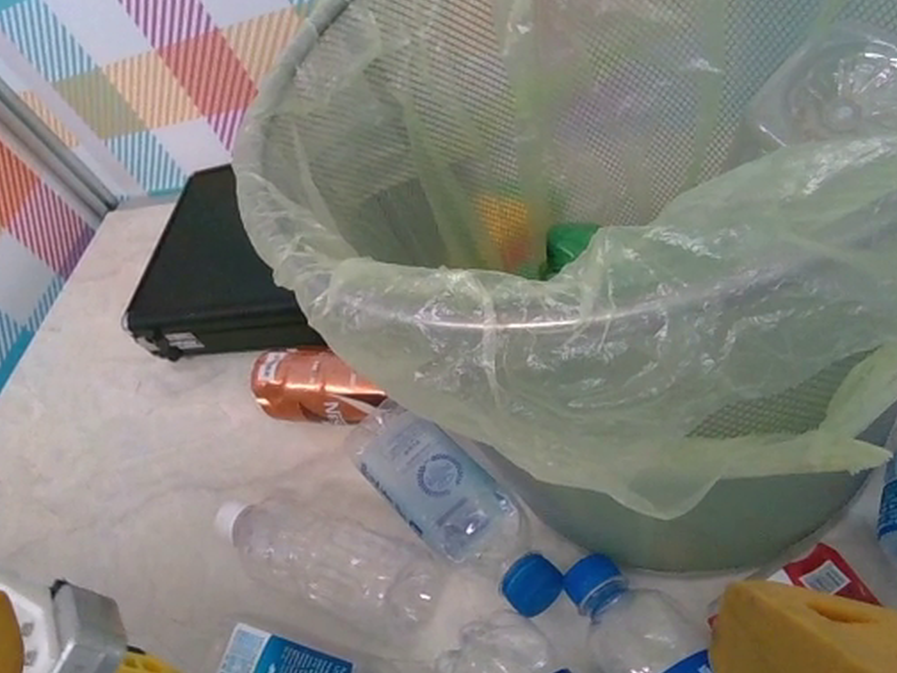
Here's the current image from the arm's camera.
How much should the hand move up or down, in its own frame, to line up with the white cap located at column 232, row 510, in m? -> The TCP, moving up or down in gripper coordinates to center on the white cap located at column 232, row 510, needs to go 0.238 m down.
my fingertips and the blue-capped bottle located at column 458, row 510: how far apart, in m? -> Around 0.322 m, I'd say.
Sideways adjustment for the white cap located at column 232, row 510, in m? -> Approximately 0.088 m to the left.
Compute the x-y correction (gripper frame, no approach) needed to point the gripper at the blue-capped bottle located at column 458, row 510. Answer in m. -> The gripper should go 0.058 m to the right and 0.183 m down.
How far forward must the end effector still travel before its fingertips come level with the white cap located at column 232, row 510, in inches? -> Something like 12.9 in.
